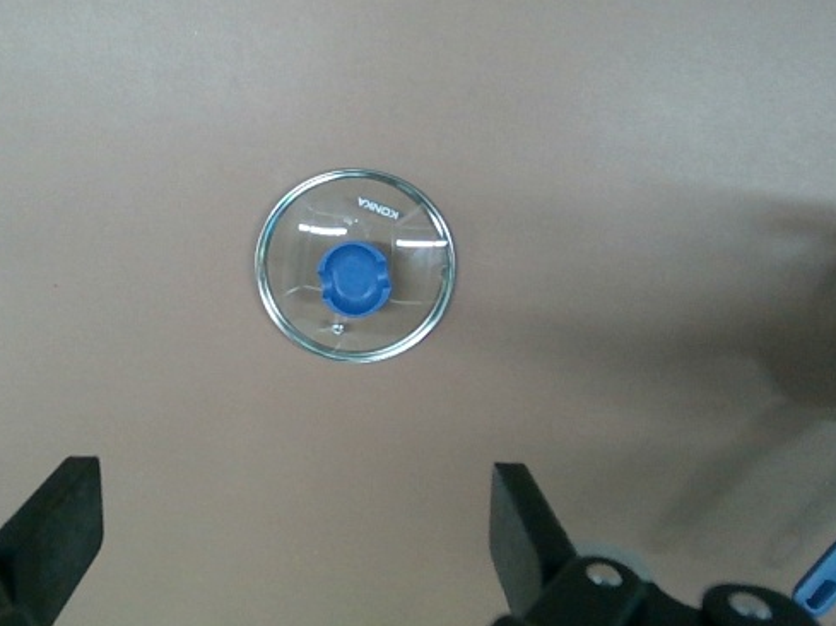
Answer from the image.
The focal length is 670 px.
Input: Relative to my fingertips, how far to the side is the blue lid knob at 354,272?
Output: Right by 2.2 centimetres.
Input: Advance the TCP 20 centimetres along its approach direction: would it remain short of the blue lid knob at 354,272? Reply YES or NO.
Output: YES.
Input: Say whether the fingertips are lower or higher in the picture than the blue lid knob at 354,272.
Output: Lower.
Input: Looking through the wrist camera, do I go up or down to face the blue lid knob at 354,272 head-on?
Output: Up.
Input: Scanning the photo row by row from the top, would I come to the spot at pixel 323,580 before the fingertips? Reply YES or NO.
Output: NO.
